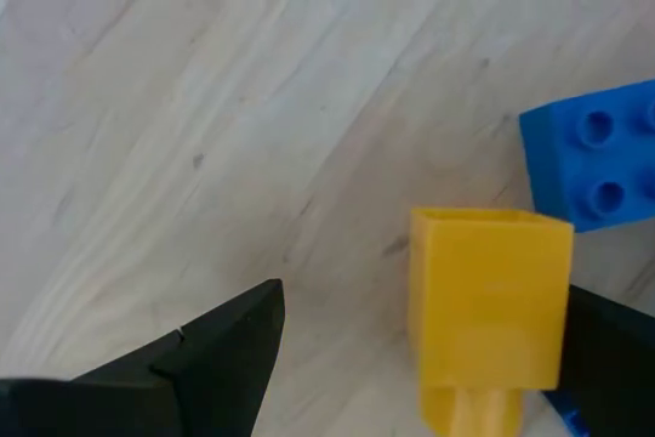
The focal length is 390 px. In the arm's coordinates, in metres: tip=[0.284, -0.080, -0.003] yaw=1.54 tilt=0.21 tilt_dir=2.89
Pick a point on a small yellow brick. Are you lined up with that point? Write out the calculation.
Small yellow brick: at (489, 308)
Spot straight below the gripper: (407, 290)
Offset right in the image ≈ 0.014 m
Offset up in the image ≈ 0.004 m
Image right, in the arm's axes = (cos(yaw), sin(yaw)) = (cos(1.54), sin(1.54)) = (0.031, 1.000)
Image up, in the arm's axes = (-sin(yaw), cos(yaw)) = (-1.000, 0.031)
Move = offset right × image right + offset up × image up = 0.014 × (0.031, 1.000) + 0.004 × (-1.000, 0.031) = (-0.004, 0.014) m
Goal = tip + move = (0.284, -0.080) + (-0.004, 0.014) = (0.280, -0.066) m
Length of the move = √((-0.004)² + 0.014²) = 0.015 m
Lined up (within 0.02 m)? 0.015 < 0.02, so yes
